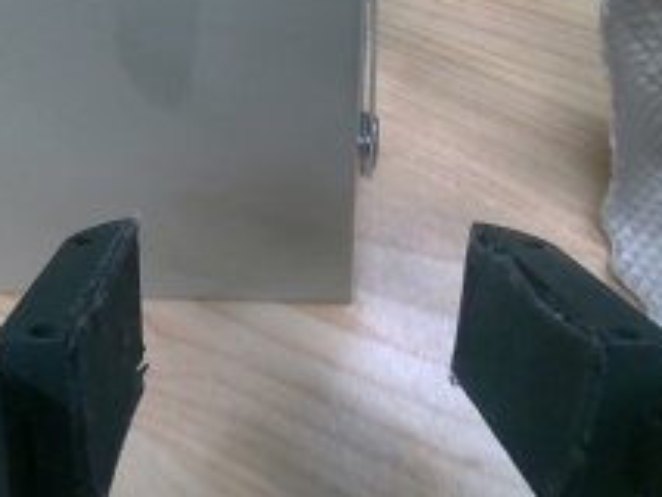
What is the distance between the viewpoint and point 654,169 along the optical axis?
0.16 metres

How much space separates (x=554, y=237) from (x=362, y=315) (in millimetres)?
46

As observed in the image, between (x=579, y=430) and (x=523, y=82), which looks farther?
(x=523, y=82)

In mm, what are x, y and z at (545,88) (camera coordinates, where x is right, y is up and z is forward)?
(54, 41, 179)

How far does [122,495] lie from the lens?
126 millimetres

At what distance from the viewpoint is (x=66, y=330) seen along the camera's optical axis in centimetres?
6.7

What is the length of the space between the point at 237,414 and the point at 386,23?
0.386 feet

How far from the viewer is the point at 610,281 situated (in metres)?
0.15

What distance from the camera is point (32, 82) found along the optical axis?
0.08 meters

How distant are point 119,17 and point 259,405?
0.08 metres

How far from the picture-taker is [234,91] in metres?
0.09

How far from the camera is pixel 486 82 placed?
7.10 inches

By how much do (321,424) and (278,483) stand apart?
14mm

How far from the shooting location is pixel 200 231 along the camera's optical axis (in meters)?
0.11

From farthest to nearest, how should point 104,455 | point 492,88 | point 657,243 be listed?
1. point 492,88
2. point 657,243
3. point 104,455

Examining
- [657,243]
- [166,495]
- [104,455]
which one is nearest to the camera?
[104,455]

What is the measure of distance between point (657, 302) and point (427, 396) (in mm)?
51

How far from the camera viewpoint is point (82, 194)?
0.10 m

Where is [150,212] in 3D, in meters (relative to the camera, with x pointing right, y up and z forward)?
(-0.029, 0.006, 0.106)

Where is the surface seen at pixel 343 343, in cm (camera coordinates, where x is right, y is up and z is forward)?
(0.2, -2.0, 14.3)

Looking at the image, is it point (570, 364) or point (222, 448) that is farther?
point (222, 448)

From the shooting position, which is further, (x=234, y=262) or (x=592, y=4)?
(x=592, y=4)

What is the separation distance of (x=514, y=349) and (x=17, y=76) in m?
0.07
